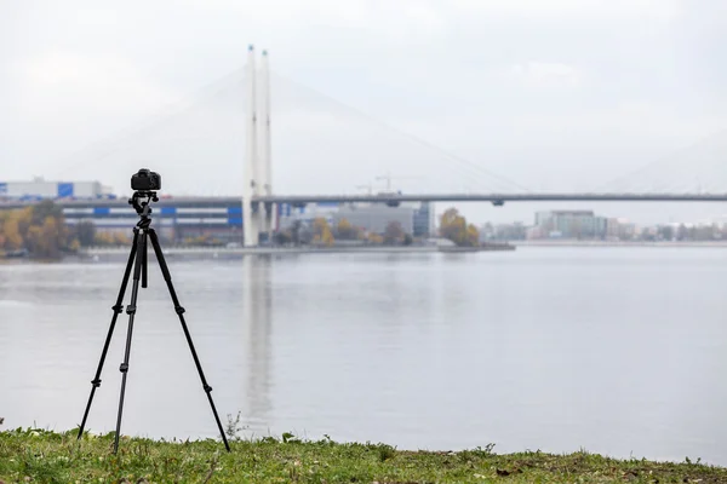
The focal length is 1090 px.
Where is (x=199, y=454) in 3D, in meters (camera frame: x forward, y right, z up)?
(6.22, -0.93, -1.21)

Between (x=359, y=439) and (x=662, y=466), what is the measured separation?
17.0ft

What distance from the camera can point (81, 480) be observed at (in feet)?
17.2

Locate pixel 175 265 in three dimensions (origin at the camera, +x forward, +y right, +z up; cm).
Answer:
(7944, -1370, -172)

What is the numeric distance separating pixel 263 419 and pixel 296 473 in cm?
788

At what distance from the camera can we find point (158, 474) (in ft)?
17.6

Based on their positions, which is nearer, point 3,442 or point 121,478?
point 121,478

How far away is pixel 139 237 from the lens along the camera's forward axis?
6.07 metres

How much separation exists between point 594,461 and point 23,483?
3623 mm

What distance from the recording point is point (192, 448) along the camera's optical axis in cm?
684

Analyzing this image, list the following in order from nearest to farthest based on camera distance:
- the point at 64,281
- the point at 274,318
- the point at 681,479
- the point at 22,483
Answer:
1. the point at 22,483
2. the point at 681,479
3. the point at 274,318
4. the point at 64,281

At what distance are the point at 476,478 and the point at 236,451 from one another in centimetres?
171

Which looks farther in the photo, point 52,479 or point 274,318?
point 274,318

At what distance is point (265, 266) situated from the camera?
7369 cm

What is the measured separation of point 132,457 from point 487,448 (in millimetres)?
2722

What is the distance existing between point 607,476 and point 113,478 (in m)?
2.76

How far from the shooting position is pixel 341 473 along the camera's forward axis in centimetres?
568

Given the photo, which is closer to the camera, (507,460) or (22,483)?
(22,483)

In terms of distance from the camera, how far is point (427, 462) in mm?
6789

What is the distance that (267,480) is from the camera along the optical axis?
5379 mm

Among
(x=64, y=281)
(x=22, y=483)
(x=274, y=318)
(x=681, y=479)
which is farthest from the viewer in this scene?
(x=64, y=281)

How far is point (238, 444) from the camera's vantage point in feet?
24.0

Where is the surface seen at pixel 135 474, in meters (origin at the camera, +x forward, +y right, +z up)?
(5.40, -1.13, -1.15)
